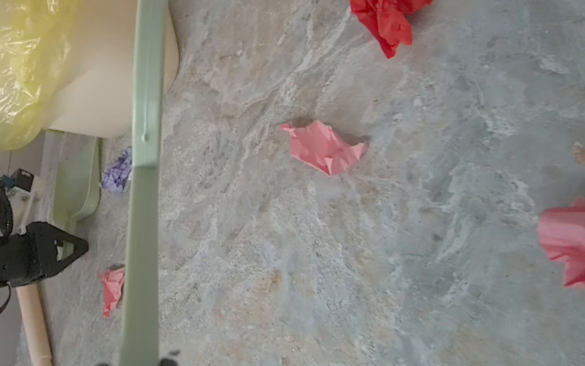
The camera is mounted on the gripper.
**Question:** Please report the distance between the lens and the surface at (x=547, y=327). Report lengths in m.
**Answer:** 0.326

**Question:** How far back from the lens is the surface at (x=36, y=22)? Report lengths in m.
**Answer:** 0.366

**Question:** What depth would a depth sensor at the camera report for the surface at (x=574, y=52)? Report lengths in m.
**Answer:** 0.332

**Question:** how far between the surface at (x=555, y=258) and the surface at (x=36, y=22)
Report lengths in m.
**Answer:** 0.398

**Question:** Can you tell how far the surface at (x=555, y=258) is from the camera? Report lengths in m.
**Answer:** 0.309

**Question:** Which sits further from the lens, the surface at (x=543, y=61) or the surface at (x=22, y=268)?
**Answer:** surface at (x=22, y=268)

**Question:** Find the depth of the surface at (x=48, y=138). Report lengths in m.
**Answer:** 0.783

